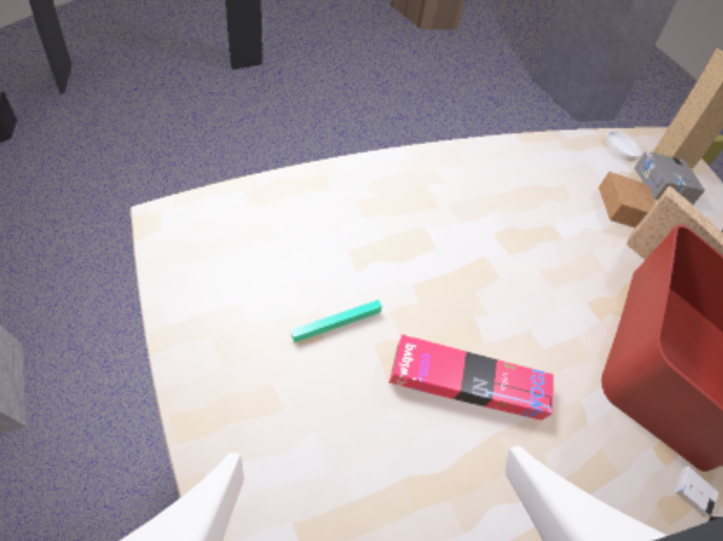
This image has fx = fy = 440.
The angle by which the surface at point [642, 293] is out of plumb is 0 deg.
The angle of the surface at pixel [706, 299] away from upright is 0 deg.
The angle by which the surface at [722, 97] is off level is 90 deg.
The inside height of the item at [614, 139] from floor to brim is 0.010 m.
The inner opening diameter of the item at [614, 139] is 0.065 m.
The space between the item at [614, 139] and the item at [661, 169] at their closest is 0.014 m.
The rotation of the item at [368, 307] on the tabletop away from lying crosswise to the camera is 25 deg.
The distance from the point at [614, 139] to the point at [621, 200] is 0.226 m.
